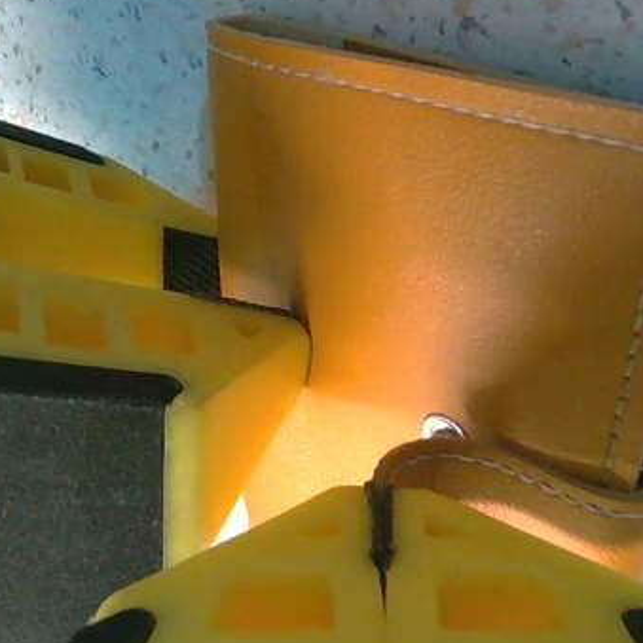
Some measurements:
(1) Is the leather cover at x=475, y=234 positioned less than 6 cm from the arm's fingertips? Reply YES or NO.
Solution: YES.
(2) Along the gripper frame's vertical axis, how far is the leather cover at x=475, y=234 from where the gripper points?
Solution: Up 3.4 cm.
